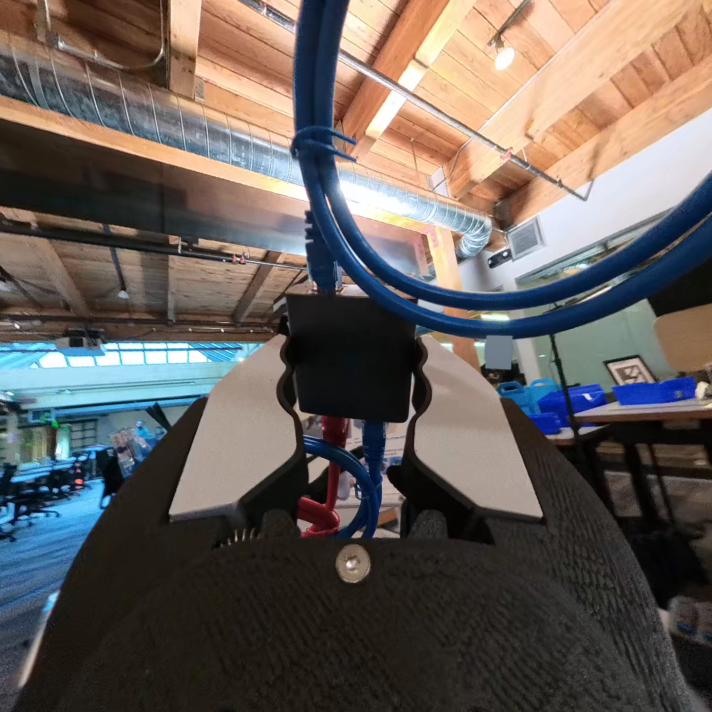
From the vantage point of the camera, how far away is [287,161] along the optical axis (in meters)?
1.923

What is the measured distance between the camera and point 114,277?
4.269 metres

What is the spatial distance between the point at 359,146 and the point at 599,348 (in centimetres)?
312.5

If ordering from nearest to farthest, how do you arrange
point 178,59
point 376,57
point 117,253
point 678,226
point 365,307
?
point 678,226 → point 365,307 → point 178,59 → point 376,57 → point 117,253

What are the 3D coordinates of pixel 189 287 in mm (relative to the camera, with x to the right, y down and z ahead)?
(-2703, -1118, 4855)

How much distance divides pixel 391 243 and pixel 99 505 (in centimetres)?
570.0

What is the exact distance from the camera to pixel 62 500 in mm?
4834

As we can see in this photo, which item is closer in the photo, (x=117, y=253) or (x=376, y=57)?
(x=376, y=57)

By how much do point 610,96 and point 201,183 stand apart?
11.712 feet

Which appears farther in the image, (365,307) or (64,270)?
(64,270)

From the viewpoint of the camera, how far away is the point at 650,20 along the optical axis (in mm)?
1834

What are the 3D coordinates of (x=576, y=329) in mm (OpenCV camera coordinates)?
(2473, -293, 3351)

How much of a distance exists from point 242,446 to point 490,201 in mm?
4695

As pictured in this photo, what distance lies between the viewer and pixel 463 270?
4457mm

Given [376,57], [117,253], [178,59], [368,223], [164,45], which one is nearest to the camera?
[178,59]

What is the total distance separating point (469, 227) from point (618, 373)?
1.780 m

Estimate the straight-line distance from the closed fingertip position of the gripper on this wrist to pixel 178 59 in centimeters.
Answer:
242.0

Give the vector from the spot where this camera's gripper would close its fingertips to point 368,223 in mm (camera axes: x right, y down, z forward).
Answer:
(129, -1359, 2935)

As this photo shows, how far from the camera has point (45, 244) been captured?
3.260m

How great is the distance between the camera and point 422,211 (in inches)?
101.78

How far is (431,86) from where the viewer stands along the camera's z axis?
2.350 m

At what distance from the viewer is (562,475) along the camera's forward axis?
6.9cm

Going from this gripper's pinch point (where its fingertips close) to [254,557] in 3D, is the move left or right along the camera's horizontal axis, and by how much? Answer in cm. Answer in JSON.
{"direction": "left", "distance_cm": 1.7}

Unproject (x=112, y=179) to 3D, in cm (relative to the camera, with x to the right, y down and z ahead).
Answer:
(-151.4, -109.5, 185.5)

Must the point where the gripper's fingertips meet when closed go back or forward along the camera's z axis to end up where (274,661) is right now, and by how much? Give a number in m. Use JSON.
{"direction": "back", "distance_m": 0.105}

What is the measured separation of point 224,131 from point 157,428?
4.008 meters

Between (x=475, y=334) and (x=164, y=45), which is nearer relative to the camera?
(x=475, y=334)
